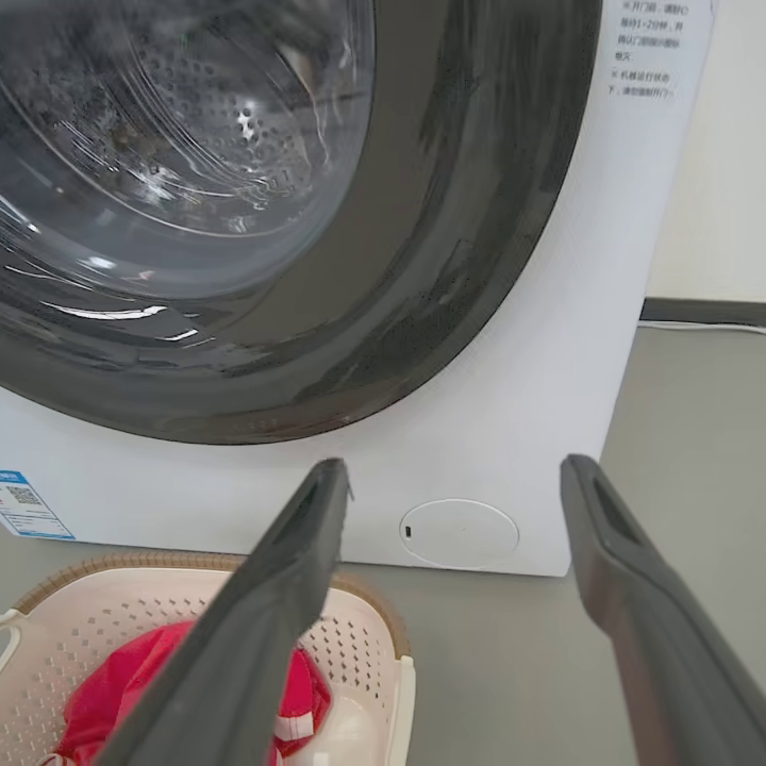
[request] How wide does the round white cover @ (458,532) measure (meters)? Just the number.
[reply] 0.111
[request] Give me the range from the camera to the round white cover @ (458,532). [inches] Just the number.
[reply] 19.2
